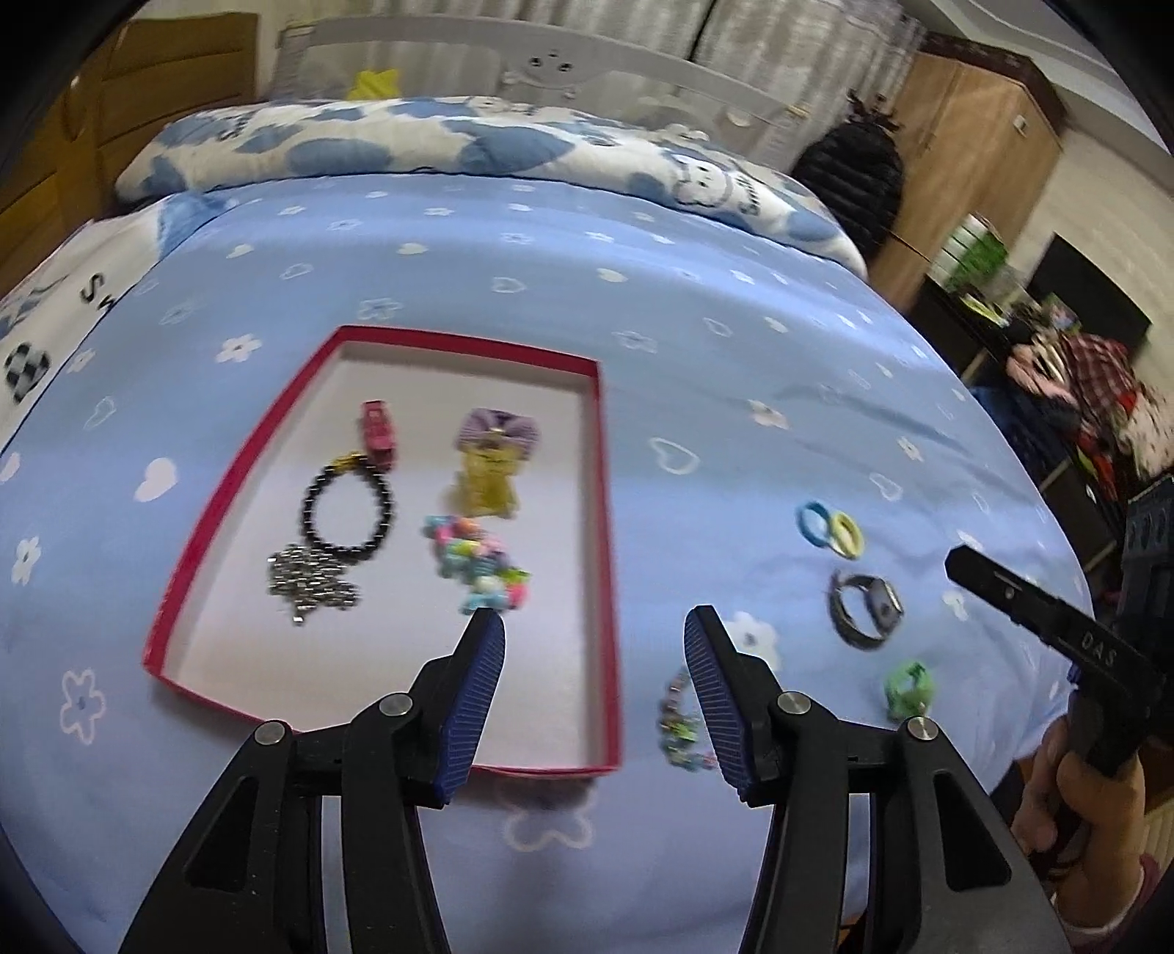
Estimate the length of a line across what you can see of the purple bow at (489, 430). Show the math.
Actual size ≈ 5.1 cm
Edge pixels: (461, 426), (537, 439)
Size in the image = sqrt((537 - 461)^2 + (439 - 426)^2) = 77 px
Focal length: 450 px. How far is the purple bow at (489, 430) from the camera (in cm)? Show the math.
Depth = focal length * actual size / size in the image = 450 * 5.1 / 77 = 29.8 cm
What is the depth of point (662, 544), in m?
0.272
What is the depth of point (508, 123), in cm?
73.0
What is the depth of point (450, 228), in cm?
50.6
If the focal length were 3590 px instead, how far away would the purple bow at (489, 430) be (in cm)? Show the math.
Depth = focal length * actual size / size in the image = 3590 * 5.1 / 77 = 237.8 cm
